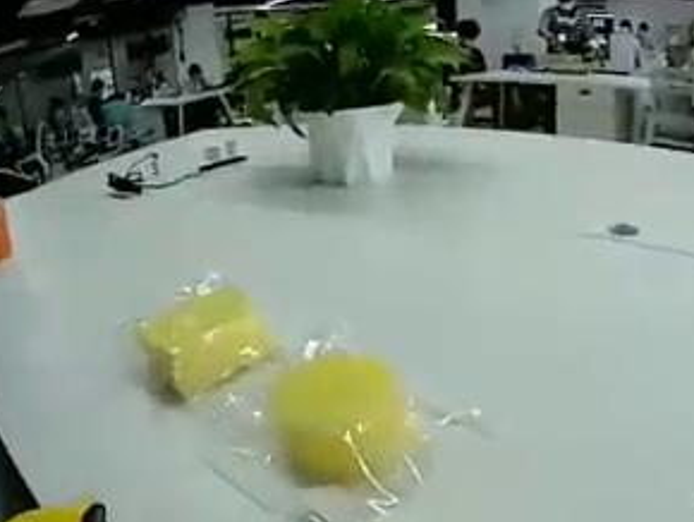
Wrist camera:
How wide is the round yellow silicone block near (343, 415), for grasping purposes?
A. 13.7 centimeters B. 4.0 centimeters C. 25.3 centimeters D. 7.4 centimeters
D
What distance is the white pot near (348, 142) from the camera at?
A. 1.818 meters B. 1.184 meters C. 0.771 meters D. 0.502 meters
C
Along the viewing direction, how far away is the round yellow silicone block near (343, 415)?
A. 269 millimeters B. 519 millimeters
A
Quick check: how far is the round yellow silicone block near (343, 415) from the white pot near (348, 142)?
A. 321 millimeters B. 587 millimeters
B
